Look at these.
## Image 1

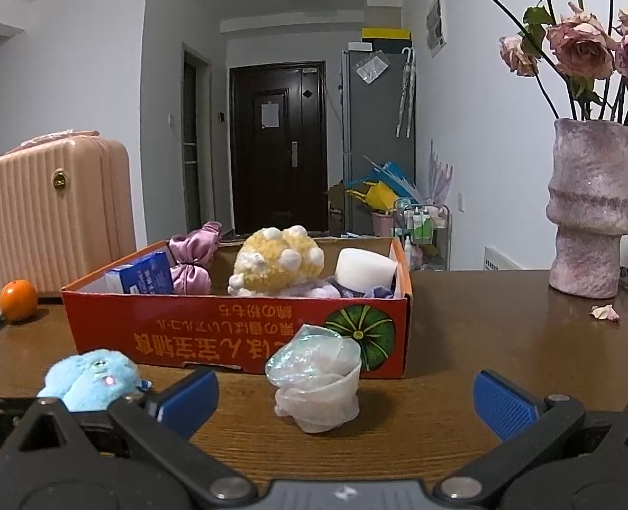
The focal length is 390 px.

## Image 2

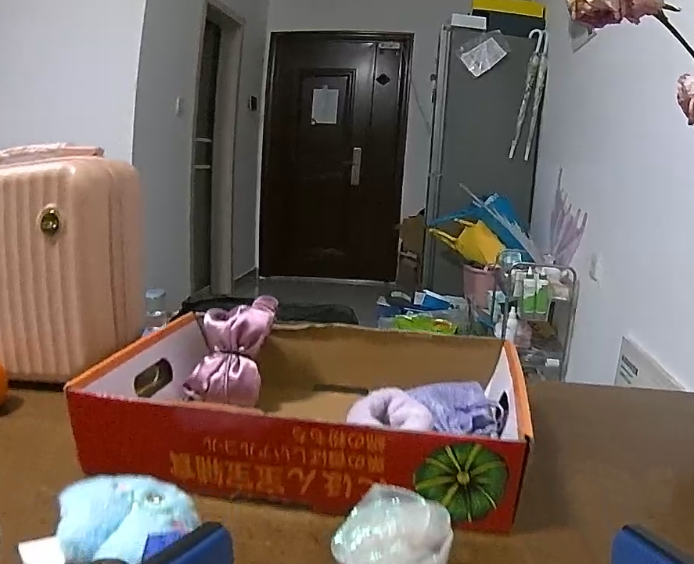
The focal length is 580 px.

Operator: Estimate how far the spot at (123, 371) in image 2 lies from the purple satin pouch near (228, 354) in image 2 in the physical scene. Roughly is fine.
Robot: roughly 10 centimeters
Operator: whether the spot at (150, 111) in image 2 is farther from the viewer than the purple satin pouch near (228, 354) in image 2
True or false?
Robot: True
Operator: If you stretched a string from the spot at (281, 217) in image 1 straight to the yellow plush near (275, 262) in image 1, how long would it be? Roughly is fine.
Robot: About 461 centimeters.
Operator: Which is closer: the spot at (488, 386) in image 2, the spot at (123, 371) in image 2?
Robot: It's the spot at (123, 371) in image 2.
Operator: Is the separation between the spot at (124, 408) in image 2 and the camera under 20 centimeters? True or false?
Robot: False
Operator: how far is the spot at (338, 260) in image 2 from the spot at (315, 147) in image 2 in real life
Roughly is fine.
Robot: I'd say 99 centimeters.
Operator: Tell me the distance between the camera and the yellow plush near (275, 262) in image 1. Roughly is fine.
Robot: 33 centimeters.
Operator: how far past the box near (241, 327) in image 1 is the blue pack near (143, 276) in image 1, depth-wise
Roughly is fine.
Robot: Roughly 5 centimeters farther from the camera.
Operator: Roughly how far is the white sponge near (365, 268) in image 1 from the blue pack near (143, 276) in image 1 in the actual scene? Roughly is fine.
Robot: About 22 centimeters, straight-line.
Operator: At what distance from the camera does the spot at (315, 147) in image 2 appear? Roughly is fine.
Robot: I'd say 483 centimeters.
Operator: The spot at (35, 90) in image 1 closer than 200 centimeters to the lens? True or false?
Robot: False
